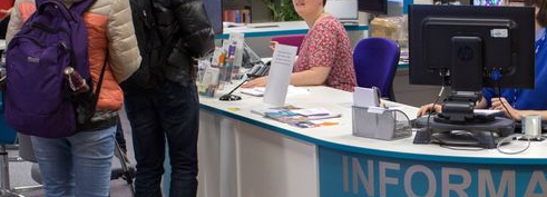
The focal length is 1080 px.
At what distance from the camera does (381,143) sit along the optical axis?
11.9 feet

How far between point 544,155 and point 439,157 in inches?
13.0

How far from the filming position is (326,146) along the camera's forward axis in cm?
379

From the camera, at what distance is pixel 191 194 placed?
4.43 meters

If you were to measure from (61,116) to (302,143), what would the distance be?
0.90 metres

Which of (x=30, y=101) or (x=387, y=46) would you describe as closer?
(x=30, y=101)

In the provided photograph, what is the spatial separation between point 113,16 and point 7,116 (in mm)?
506

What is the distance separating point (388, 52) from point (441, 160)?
6.59 ft

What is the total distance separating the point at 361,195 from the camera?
3.74 m

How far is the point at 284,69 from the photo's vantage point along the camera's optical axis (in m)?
4.41

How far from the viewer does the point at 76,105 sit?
3.66m

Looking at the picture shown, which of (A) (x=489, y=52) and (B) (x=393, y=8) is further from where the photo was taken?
(B) (x=393, y=8)

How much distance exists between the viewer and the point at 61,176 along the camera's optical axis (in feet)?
12.9

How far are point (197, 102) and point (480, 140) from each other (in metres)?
1.33

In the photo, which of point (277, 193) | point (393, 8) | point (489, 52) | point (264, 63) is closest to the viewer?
point (489, 52)

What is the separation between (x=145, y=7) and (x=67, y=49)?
570 millimetres

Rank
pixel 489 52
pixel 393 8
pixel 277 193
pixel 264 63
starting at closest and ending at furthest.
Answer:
pixel 489 52 → pixel 277 193 → pixel 264 63 → pixel 393 8

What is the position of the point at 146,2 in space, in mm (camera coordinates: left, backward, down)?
(483, -4123, -365)

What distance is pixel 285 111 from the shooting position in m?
4.33

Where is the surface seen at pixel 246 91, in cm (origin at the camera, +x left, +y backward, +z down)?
(12, -489, -3)

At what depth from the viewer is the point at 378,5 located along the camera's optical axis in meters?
7.32

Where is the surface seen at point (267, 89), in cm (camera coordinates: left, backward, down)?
(2, -450, -4)

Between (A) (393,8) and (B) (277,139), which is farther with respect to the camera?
(A) (393,8)
